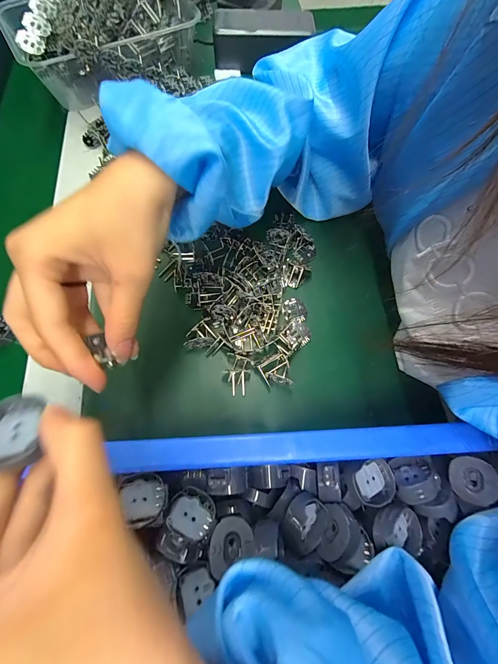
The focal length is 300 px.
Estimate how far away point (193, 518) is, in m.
0.168
